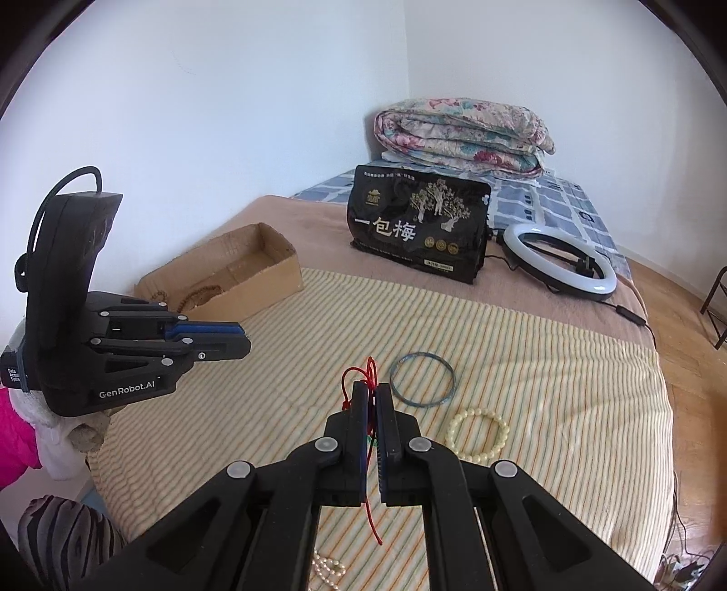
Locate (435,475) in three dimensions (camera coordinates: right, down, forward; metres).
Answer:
(0.018, 0.042, 0.063)

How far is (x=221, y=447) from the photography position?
23.3 centimetres

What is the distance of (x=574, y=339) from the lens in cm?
29.9

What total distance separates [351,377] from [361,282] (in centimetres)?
16.6

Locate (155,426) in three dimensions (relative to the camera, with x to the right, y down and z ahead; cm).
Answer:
(-24.9, 13.1, 24.4)

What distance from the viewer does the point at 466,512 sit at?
0.05m

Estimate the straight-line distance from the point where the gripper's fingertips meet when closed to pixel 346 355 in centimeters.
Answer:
18.6

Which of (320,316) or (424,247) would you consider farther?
(424,247)

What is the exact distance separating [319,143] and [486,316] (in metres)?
0.85

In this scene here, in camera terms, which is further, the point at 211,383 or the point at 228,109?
the point at 228,109

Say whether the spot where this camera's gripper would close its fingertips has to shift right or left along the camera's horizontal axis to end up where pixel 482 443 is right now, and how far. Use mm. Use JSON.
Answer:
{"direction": "right", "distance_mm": 107}

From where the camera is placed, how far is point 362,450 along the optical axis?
0.255ft

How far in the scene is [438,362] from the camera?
300mm

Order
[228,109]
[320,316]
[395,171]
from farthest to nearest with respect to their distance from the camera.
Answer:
[228,109] > [395,171] > [320,316]

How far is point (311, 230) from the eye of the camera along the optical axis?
1.857 feet

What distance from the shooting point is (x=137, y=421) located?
24.6 cm

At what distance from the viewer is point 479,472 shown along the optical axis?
0.07m

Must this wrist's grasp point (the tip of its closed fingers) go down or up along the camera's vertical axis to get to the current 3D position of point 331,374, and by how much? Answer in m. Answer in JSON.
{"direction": "down", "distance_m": 0.026}

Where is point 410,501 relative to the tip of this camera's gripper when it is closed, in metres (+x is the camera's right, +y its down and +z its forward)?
(0.011, 0.015, -0.064)

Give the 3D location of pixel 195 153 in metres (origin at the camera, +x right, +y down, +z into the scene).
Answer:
(-0.405, -0.388, 0.493)

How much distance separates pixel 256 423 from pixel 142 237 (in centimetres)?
52.1

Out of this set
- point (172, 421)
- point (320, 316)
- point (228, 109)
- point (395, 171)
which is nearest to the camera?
point (172, 421)

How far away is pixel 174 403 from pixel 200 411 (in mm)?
46

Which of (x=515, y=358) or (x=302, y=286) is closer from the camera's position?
(x=515, y=358)

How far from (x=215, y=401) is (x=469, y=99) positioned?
1250 millimetres

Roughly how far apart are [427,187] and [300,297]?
248 mm

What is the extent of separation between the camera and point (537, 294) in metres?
0.38
